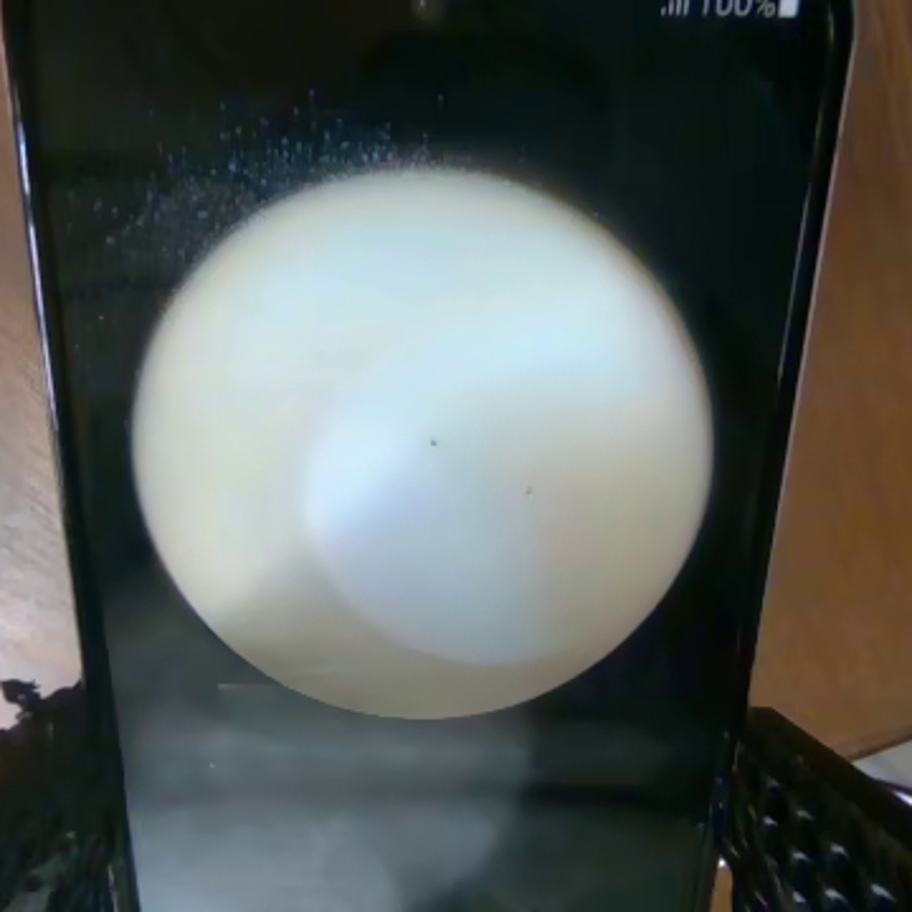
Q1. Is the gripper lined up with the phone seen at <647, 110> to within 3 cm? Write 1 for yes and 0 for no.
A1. 0

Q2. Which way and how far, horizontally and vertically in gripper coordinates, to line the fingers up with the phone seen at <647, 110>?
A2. 2.0 cm to the right / 6.8 cm up

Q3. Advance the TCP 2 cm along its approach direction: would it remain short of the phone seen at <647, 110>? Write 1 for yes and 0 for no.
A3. 0

